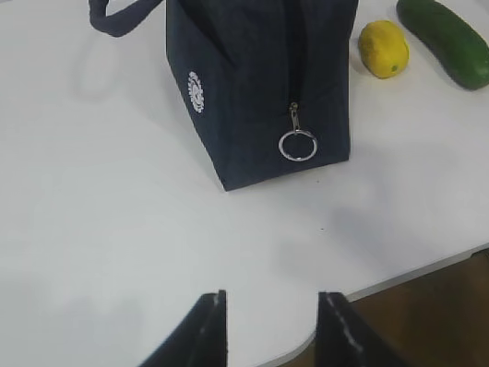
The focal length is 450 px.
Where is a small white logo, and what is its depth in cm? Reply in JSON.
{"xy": [195, 90], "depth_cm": 43.1}
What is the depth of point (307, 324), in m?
0.38
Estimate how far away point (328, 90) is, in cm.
40.7
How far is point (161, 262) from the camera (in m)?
0.42
